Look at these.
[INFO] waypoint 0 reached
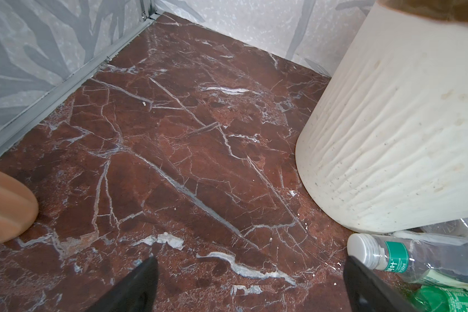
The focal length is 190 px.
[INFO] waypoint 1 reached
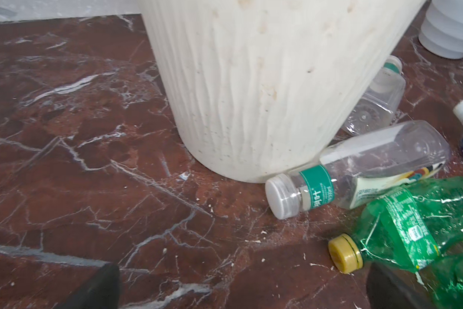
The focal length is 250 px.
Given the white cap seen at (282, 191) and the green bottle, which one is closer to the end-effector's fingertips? the white cap
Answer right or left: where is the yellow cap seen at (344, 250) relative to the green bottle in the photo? left
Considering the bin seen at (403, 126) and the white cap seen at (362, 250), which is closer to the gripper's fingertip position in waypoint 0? the bin
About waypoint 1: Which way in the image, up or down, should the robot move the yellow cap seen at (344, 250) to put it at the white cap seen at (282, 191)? up
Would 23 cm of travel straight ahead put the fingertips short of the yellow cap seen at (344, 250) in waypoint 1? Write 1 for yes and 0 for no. 0
